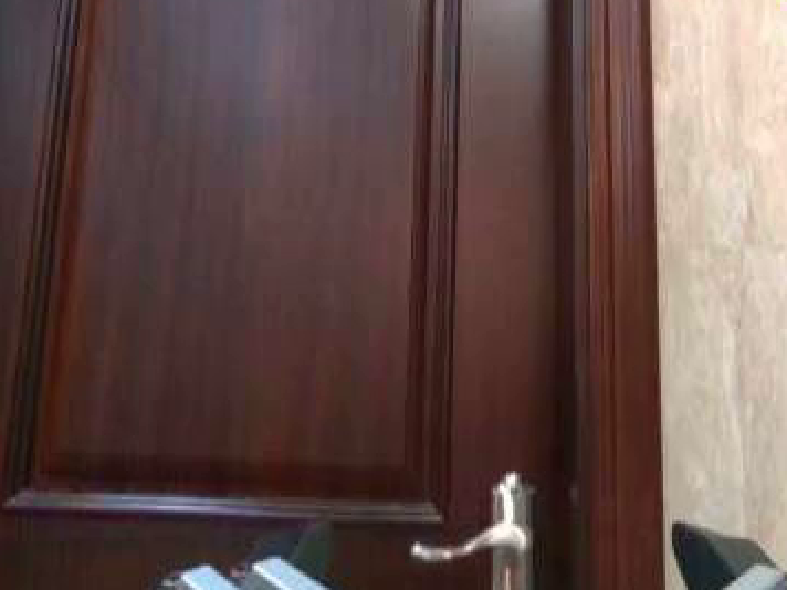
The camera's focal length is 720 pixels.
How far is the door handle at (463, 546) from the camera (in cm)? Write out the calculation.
Actual size: about 12.2 cm
Edge pixels: (412, 546), (531, 546)
Apparent size = 531 - 412 = 119 px
Depth = focal length * actual size / apparent size = 720 * 12.2 / 119 = 73.8 cm
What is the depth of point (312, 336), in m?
0.769
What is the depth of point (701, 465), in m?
0.676
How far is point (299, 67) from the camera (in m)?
0.819
